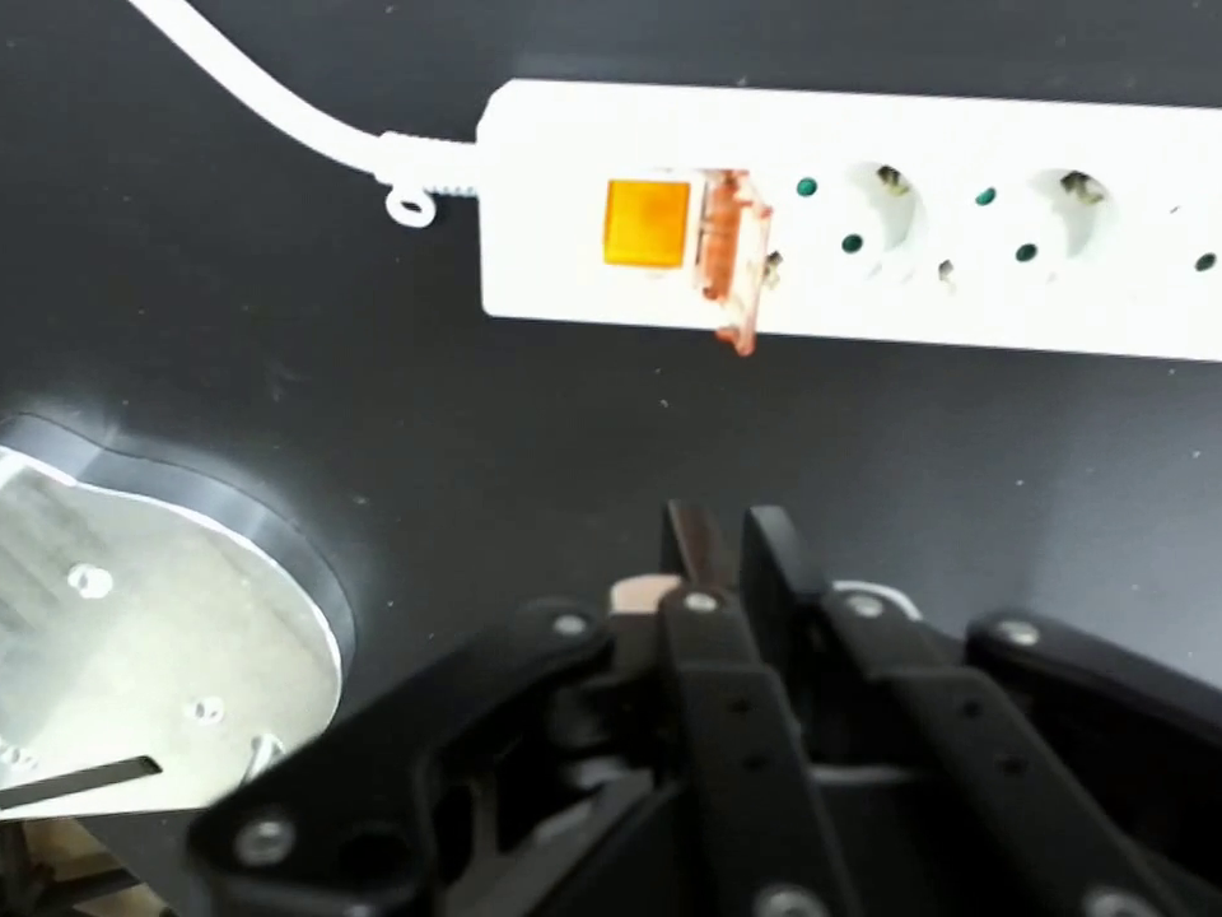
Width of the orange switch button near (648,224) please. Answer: roughly 2.0 cm
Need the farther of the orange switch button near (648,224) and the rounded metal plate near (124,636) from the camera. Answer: the rounded metal plate
